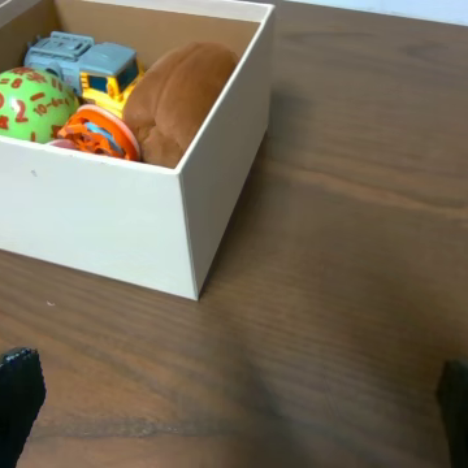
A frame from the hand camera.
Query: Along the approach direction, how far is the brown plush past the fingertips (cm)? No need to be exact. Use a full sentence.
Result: Along the gripper's pointing direction, the brown plush lies ahead of the fingertips by 20 centimetres.
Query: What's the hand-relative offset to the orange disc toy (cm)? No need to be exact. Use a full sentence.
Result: In the tool frame, the orange disc toy is offset from the fingertips by 9 centimetres left, 2 centimetres up and 19 centimetres forward.
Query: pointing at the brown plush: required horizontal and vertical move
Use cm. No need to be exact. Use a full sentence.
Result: For the TCP to aim directly at the brown plush, the required in-plane correction is 4 centimetres left and 4 centimetres up.
